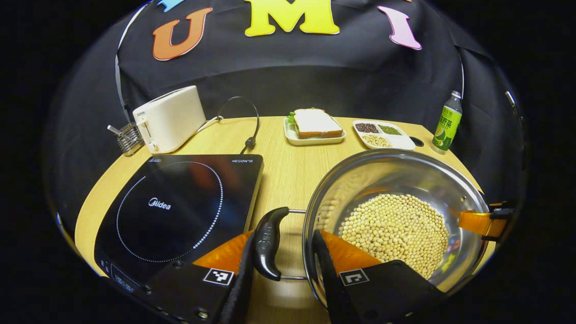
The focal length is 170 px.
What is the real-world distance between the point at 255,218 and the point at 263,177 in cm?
8.7

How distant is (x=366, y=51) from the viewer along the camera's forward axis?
0.402 metres

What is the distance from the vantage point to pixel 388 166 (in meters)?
0.189

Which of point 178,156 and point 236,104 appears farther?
point 236,104

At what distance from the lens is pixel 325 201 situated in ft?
0.530

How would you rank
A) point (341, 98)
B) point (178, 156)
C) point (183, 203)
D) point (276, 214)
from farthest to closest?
1. point (341, 98)
2. point (178, 156)
3. point (183, 203)
4. point (276, 214)

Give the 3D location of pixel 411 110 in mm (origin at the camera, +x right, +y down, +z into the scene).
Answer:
(517, -250, 509)

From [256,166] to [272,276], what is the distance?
16.8 centimetres

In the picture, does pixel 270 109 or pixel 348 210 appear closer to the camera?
pixel 348 210

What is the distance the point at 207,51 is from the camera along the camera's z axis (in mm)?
415

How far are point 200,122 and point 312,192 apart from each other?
43.7 cm

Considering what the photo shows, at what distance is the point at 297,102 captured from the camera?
1.807ft

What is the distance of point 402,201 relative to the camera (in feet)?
0.628

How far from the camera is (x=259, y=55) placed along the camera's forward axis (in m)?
0.446

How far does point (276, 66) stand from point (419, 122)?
2.139 ft

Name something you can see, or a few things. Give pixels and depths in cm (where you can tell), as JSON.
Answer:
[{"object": "induction cooktop", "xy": [182, 207], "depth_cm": 15.9}, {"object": "green-labelled bottle", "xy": [447, 123]}, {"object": "small wire rack", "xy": [128, 138]}, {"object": "plate", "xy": [311, 142], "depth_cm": 33.4}, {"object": "black cable", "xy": [250, 142]}, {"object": "wooden desk", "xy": [282, 171], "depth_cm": 27.6}]

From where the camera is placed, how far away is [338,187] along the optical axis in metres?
0.174

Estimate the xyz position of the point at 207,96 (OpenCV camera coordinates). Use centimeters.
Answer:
(-31.1, -28.5, 52.7)
